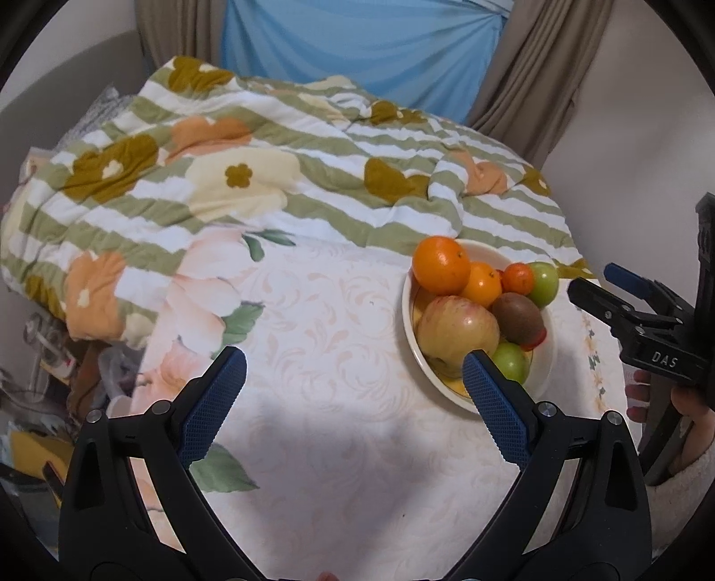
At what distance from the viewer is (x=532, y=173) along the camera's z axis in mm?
930

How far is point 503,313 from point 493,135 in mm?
1328

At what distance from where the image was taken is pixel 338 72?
1.100 metres

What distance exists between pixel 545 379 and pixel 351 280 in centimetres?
24.1

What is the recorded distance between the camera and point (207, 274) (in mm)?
258

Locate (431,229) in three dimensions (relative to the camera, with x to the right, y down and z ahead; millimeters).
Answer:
(153, -89, 539)

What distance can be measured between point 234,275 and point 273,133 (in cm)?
60.3

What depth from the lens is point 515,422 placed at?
0.065 meters

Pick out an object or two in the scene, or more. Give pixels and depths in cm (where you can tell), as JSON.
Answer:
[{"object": "bowl", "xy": [414, 353]}, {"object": "table", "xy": [321, 447], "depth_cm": 19.3}]

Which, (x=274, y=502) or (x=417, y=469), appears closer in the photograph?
(x=274, y=502)

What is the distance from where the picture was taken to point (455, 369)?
20.8cm

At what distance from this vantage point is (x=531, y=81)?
847 millimetres

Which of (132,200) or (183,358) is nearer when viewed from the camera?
(183,358)

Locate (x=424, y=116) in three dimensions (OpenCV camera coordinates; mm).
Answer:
(275, -628, 958)

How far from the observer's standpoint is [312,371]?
0.229m

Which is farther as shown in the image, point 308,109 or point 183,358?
point 308,109

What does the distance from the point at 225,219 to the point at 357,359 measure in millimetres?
453

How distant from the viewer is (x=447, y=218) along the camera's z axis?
0.564 m
